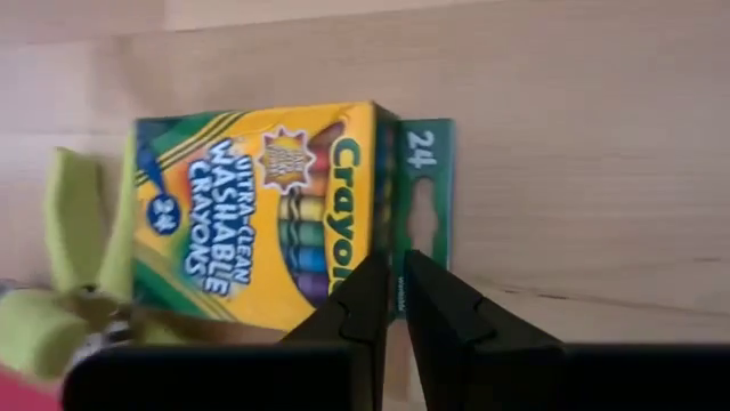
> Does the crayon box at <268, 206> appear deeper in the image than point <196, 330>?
No
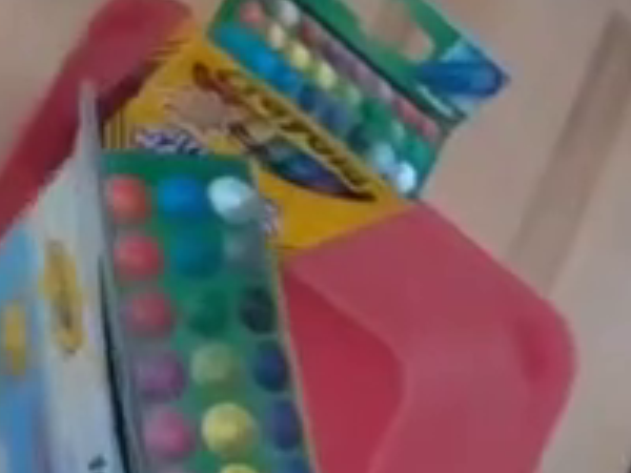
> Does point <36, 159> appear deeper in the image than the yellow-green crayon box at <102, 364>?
Yes
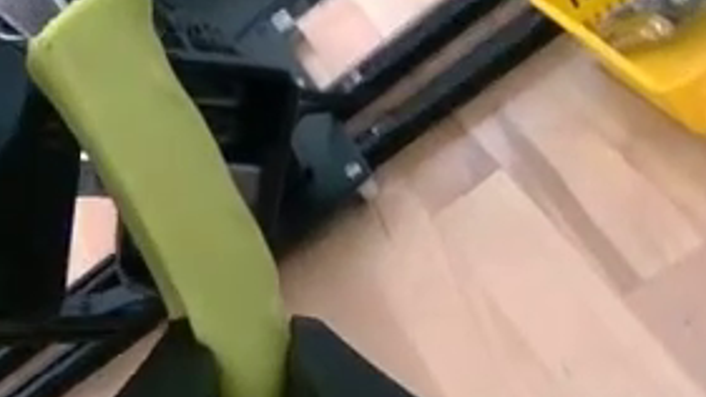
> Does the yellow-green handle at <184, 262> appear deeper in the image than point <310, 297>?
No
